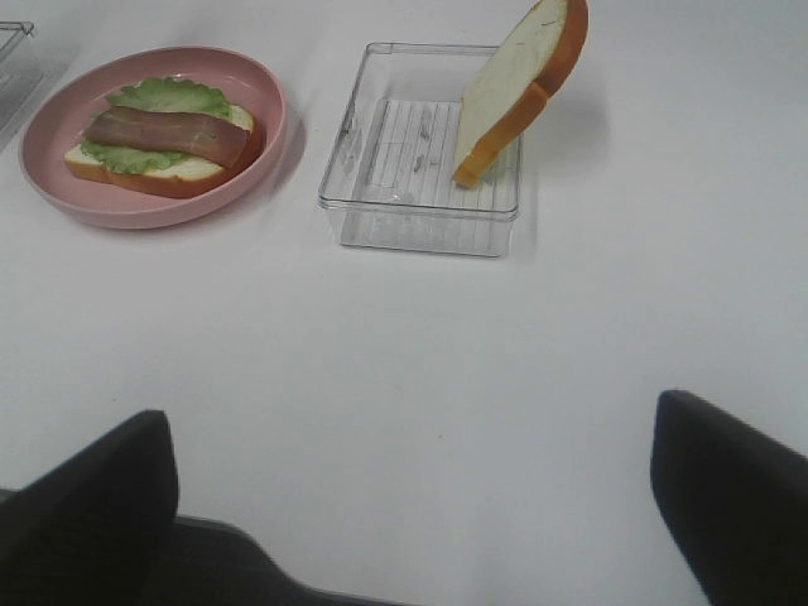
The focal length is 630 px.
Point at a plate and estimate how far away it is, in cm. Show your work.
Location: (102, 205)
Endpoints: (25, 174), (284, 103)
Apparent size = √((284 − 25)² + (174 − 103)²) = 269 px
Actual size ≈ 19.7 cm
Depth = focal length × actual size / apparent size = 630 × 19.7 / 269 = 46.1 cm
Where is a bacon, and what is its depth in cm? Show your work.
Location: (203, 135)
Endpoints: (96, 118), (244, 146)
Apparent size = √((244 − 96)² + (146 − 118)²) = 151 px
Actual size ≈ 12.0 cm
Depth = focal length × actual size / apparent size = 630 × 12.0 / 151 = 50.1 cm
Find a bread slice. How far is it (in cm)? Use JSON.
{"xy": [528, 68], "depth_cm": 41.9}
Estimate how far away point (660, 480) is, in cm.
11.8
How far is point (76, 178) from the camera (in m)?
0.494
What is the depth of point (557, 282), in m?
0.420
